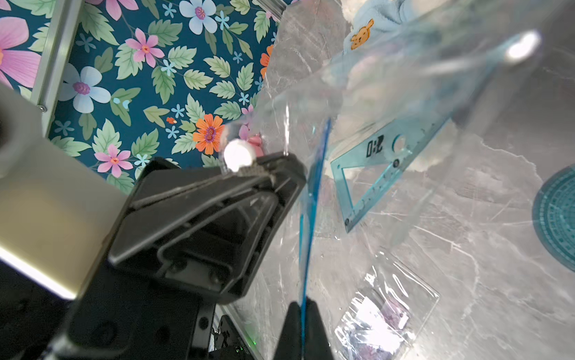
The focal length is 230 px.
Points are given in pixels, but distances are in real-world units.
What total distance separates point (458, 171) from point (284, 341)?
28.5cm

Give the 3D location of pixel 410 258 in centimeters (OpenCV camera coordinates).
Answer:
(15.5, 9.2, 28.7)

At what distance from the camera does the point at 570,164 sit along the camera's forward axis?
201 mm

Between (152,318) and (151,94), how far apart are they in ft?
1.94

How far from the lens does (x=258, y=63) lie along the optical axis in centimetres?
70.6

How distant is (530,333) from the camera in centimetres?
20.0

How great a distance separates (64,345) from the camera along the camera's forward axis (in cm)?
8.2

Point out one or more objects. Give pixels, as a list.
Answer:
- set square (382, 147)
- pouch (404, 97)

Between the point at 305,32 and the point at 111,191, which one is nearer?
the point at 111,191

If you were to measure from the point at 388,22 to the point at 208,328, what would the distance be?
318 mm

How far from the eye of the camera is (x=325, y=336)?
0.242 ft

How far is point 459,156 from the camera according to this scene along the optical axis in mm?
267

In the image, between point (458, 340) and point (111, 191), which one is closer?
point (111, 191)

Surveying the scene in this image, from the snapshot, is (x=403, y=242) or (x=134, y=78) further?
(x=134, y=78)

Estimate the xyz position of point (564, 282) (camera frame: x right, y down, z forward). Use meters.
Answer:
(0.240, 0.083, 0.191)

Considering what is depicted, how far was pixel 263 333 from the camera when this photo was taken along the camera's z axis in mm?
458

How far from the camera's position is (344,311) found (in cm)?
33.8

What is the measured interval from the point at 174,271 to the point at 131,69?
0.59m
